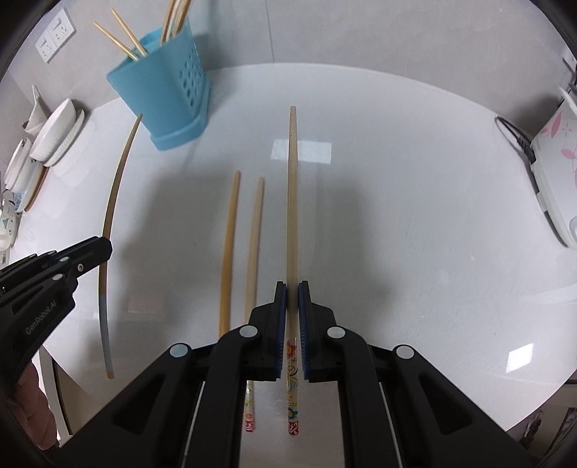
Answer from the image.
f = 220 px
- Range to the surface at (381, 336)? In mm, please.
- Maybe 163 mm.
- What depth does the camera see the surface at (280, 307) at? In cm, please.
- Looks like 9.9 cm.
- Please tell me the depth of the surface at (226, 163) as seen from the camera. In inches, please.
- Somewhere near 8.7 in.
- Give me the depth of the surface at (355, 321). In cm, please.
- I'd say 16.8 cm.
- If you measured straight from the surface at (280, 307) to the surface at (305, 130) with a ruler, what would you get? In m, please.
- I get 0.204 m.
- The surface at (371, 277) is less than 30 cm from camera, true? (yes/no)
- yes
